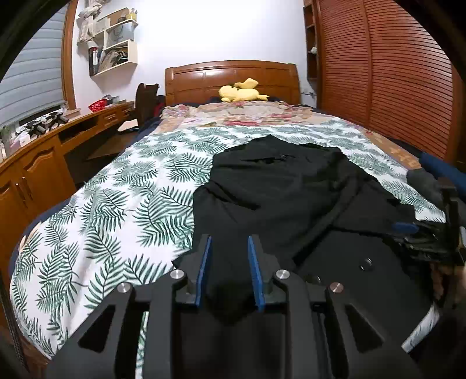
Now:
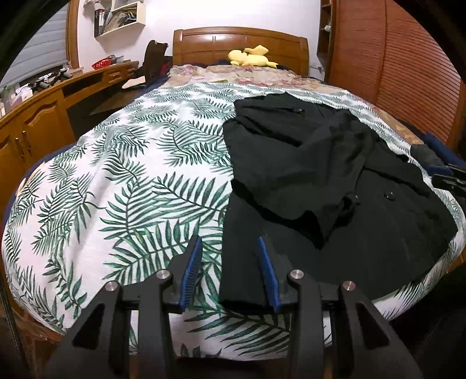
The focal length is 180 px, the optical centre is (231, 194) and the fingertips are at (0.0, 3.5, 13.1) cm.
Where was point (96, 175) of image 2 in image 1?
[81, 250]
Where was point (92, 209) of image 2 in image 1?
[77, 287]
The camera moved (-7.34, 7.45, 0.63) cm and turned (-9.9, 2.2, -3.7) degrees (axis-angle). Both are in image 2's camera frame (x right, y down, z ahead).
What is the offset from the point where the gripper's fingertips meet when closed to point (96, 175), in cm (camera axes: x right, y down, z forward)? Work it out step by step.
Same point in image 1: (81, 250)
Lens distortion: too large to triangulate
Depth ≈ 19.8 cm
Right of the camera ≈ -18.9 cm
Down from the camera ≈ -2.6 cm
Offset = (right, down, depth) - fingertips = (-18.9, -2.6, 19.8) - (0.0, 3.5, 13.1) = (-18.9, -6.1, 6.7) cm
Would the fingertips close on that exact spot? no
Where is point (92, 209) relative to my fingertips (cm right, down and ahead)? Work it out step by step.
Same point in image 1: (77, 287)
Lens distortion: too large to triangulate
Depth ≈ 16.6 cm
Right of the camera ≈ -16.6 cm
Down from the camera ≈ 1.8 cm
Offset = (right, down, depth) - fingertips = (-16.6, 1.8, 16.6) - (0.0, 3.5, 13.1) = (-16.6, -1.7, 3.5) cm
Would the fingertips close on that exact spot? no
